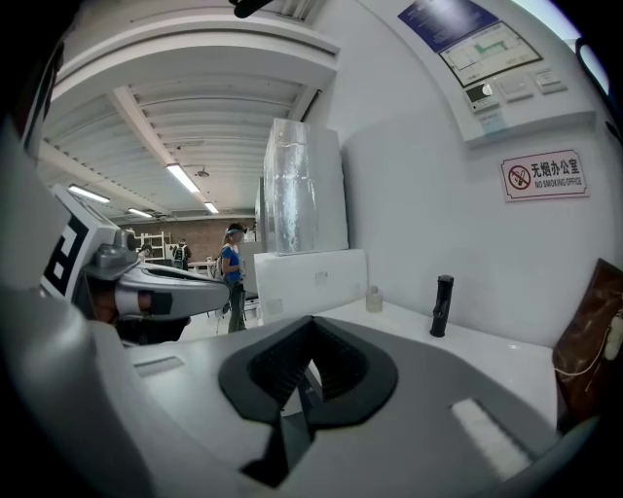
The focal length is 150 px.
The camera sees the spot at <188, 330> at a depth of 2065 millimeters.
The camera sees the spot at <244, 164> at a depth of 2447 millimeters.
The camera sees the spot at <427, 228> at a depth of 420 millimeters.
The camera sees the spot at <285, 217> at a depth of 591 millimeters.
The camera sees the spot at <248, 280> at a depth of 1145 millimeters.
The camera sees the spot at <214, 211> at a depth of 4085 millimeters.
